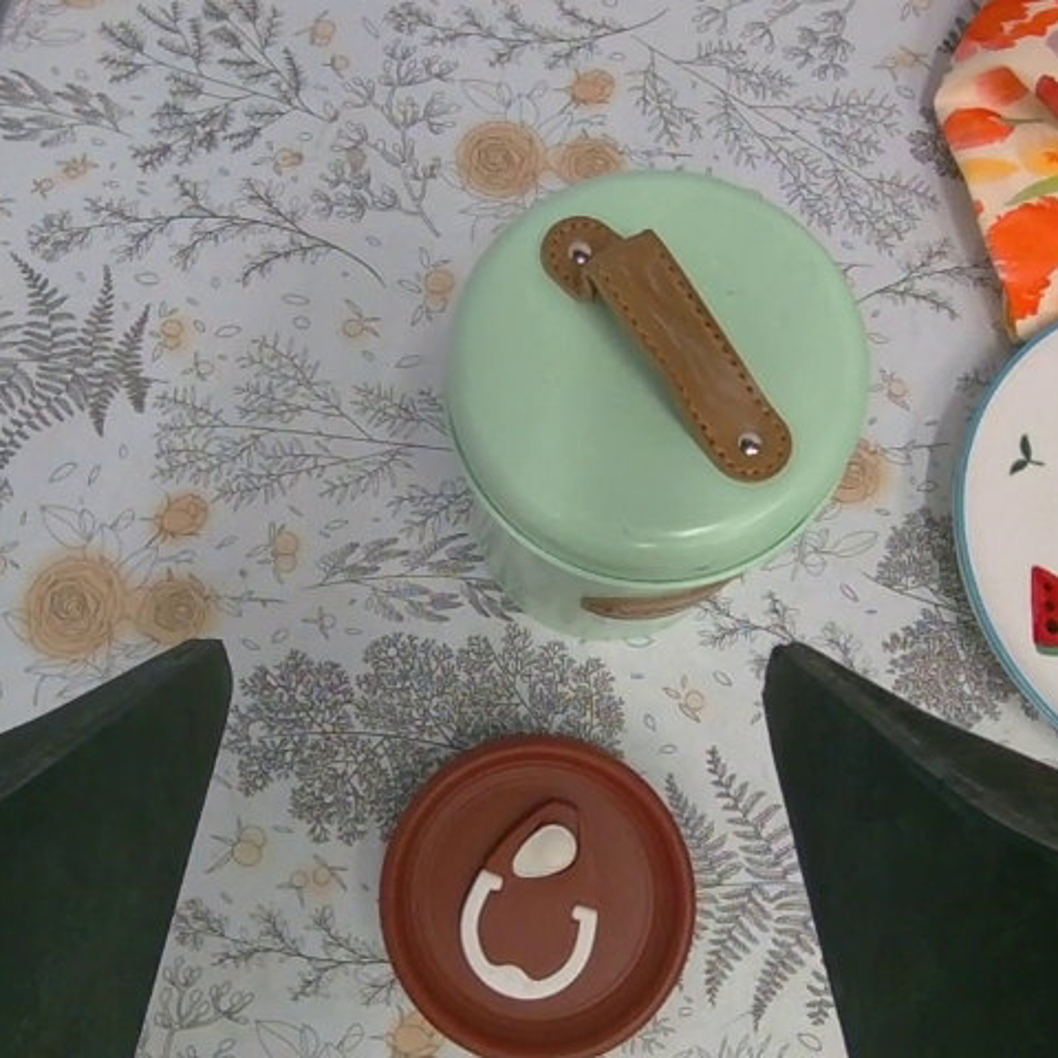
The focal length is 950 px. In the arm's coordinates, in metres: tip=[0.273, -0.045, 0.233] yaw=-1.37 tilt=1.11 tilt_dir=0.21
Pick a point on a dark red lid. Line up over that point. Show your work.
Dark red lid: pixel (536, 898)
Where the gripper would land: (509, 723)
Offset right in the image ≈ 0.011 m
Offset up in the image ≈ -0.062 m
Image right, in the arm's axes = (cos(yaw), sin(yaw)) = (cos(-1.37), sin(-1.37)) = (0.199, -0.980)
Image up, in the arm's axes = (-sin(yaw), cos(yaw)) = (0.980, 0.199)
Move = offset right · image right + offset up · image up = 0.011 · (0.199, -0.980) + (-0.062) · (0.980, 0.199) = (-0.059, -0.023) m
Target = tip + move = (0.273, -0.045) + (-0.059, -0.023) = (0.214, -0.068) m
Distance to move = √((-0.059)² + (-0.023)²) = 0.063 m
Lined up before the move (within 0.02 m)? 0.063 ≥ 0.02, so no
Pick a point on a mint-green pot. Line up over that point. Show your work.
Mint-green pot: pixel (620, 527)
Where the gripper would land: (509, 723)
Offset right in the image ≈ 0.027 m
Offset up in the image ≈ 0.038 m
Image right, in the arm's axes = (cos(yaw), sin(yaw)) = (cos(-1.37), sin(-1.37)) = (0.199, -0.980)
Image up, in the arm's axes = (-sin(yaw), cos(yaw)) = (0.980, 0.199)
Move = offset right · image right + offset up · image up = 0.027 · (0.199, -0.980) + 0.038 · (0.980, 0.199) = (0.043, -0.019) m
Target = tip + move = (0.273, -0.045) + (0.043, -0.019) = (0.316, -0.064) m
Distance to move = √(0.043² + (-0.019)²) = 0.047 m
Lined up before the move (within 0.02 m)? 0.047 ≥ 0.02, so no
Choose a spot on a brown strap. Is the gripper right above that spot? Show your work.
Brown strap: pixel (607, 265)
Where the gripper would land: (509, 723)
Offset right in the image ≈ 0.024 m
Offset up in the image ≈ 0.096 m
Image right, in the arm's axes = (cos(yaw), sin(yaw)) = (cos(-1.37), sin(-1.37)) = (0.199, -0.980)
Image up, in the arm's axes = (-sin(yaw), cos(yaw)) = (0.980, 0.199)
Move = offset right · image right + offset up · image up = 0.024 · (0.199, -0.980) + 0.096 · (0.980, 0.199) = (0.099, -0.004) m
Target = tip + move = (0.273, -0.045) + (0.099, -0.004) = (0.372, -0.049) m
Distance to move = √(0.099² + (-0.004)²) = 0.099 m
Lined up (within 0.02 m)? 0.099 ≥ 0.02, so no
